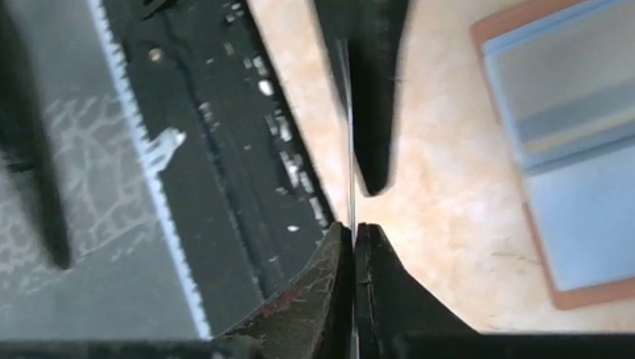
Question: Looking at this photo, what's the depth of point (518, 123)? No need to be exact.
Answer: Its depth is about 29 cm.

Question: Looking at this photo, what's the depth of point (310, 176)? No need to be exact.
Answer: Its depth is about 37 cm.

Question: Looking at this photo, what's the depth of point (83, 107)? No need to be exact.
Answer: Its depth is about 48 cm.

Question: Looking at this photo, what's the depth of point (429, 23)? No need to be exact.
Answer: Its depth is about 32 cm.

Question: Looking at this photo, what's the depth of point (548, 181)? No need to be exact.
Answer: Its depth is about 28 cm.

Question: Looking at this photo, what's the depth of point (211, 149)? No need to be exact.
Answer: Its depth is about 41 cm.

